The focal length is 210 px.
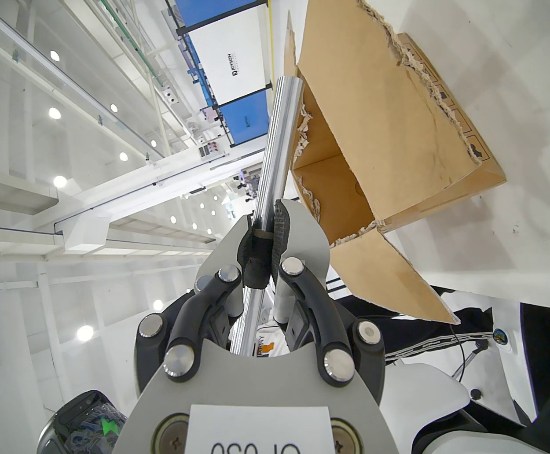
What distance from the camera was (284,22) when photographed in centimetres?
198.8

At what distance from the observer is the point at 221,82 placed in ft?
10.542

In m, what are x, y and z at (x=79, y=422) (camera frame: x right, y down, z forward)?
(-0.448, 0.454, 0.421)

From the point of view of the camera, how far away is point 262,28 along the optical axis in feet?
8.566

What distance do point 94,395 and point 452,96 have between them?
0.943 m

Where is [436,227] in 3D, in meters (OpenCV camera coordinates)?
(0.281, 0.001, 0.360)

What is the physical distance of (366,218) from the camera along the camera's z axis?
56.0 cm

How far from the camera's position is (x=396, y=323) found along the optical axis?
0.976 m

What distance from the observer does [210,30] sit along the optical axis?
2.393 m

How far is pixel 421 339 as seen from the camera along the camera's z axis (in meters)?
0.929

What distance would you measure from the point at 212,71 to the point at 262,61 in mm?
810

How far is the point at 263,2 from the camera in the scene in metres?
2.283

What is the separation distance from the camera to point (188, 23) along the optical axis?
7.293 ft

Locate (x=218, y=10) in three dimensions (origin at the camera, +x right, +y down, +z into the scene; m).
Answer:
(-0.679, -2.602, 2.201)
